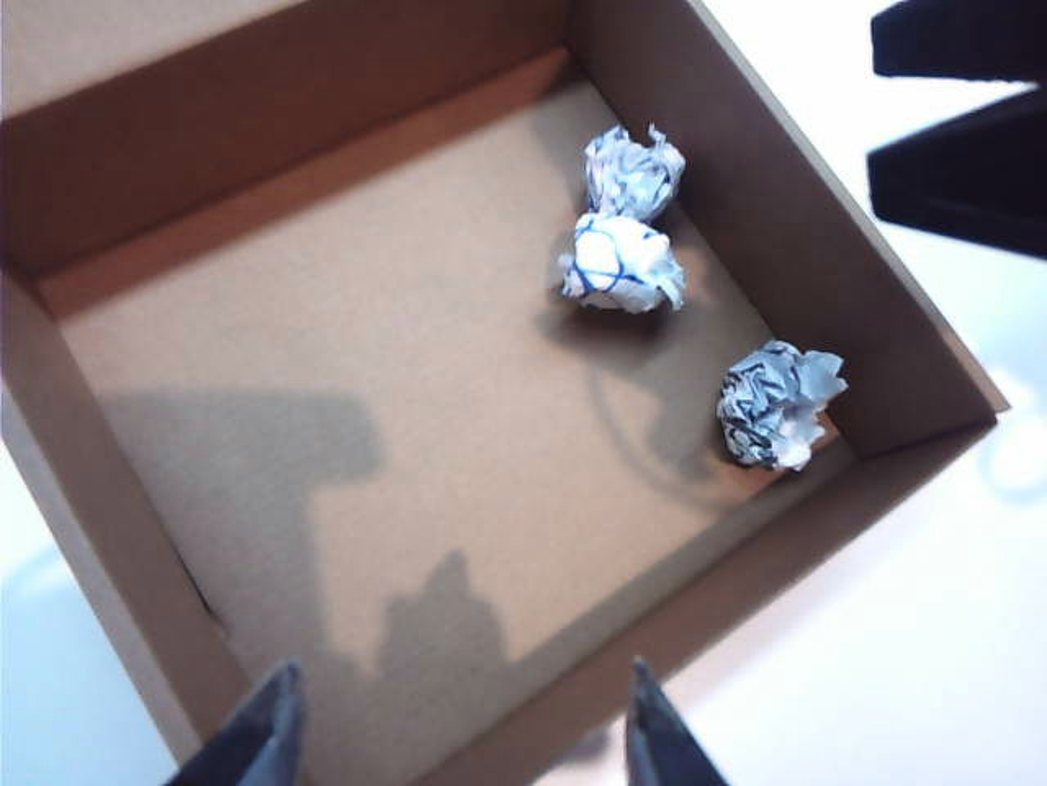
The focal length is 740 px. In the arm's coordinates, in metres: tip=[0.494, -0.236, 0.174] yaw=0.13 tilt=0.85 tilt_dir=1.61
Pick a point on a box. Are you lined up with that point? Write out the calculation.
Box: pixel (314, 429)
Going straight down, the gripper lands at: (452, 672)
Error right in the image: about -0.046 m
Error up in the image: about 0.067 m
Image right, in the arm's axes = (cos(yaw), sin(yaw)) = (cos(0.13), sin(0.13)) = (0.992, 0.130)
Image up, in the arm's axes = (-sin(yaw), cos(yaw)) = (-0.130, 0.992)
Move = error right * image right + error up * image up = -0.046 * (0.992, 0.130) + 0.067 * (-0.130, 0.992) = (-0.054, 0.060) m
Goal = tip + move = (0.494, -0.236) + (-0.054, 0.060) = (0.440, -0.176) m
Distance to move = sqrt((-0.054)^2 + 0.060^2) = 0.081 m
Lined up (within 0.02 m)? 0.081 >= 0.02, so no
